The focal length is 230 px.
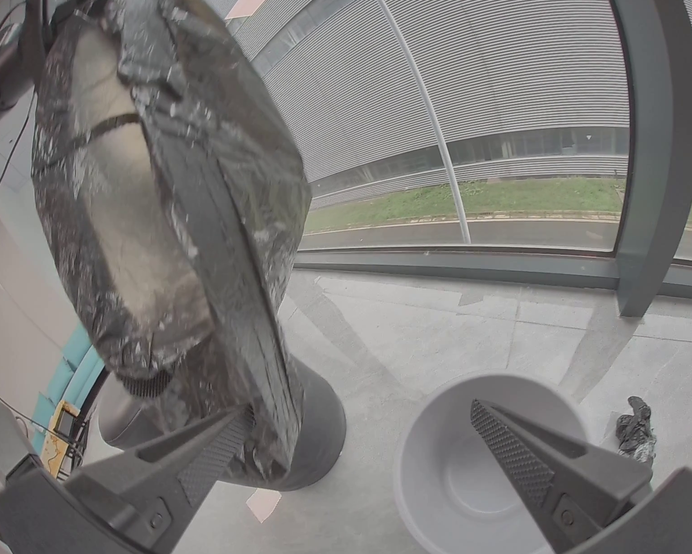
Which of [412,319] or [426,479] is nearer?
[426,479]

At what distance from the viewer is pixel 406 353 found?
58.5cm

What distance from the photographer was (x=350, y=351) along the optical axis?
683 millimetres

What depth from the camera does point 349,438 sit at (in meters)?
0.489

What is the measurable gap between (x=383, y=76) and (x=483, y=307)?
0.613 metres

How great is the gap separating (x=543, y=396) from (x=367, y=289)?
26.41 inches

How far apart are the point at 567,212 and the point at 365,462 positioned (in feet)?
2.494

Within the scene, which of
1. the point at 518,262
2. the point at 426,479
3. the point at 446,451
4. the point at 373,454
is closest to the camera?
the point at 426,479

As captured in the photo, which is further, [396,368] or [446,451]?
[396,368]

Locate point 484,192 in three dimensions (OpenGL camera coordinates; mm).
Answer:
(352, 219, -524)

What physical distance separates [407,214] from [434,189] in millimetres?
132

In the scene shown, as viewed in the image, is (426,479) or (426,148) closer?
(426,479)

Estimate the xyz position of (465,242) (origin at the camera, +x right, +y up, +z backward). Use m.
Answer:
(0.362, 0.108, -0.660)

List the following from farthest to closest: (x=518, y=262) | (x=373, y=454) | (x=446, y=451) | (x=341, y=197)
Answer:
1. (x=341, y=197)
2. (x=518, y=262)
3. (x=373, y=454)
4. (x=446, y=451)

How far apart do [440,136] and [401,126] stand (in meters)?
0.096

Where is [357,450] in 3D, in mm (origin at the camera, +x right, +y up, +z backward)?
(22, -398, -458)

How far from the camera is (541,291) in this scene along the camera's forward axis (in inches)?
19.41

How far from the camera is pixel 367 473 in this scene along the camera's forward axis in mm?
410

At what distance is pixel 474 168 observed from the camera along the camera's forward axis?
480mm

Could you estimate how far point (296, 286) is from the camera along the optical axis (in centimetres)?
111.1

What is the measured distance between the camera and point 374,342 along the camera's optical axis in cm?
66.1

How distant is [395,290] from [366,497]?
592 millimetres

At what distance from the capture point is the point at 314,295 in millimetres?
979
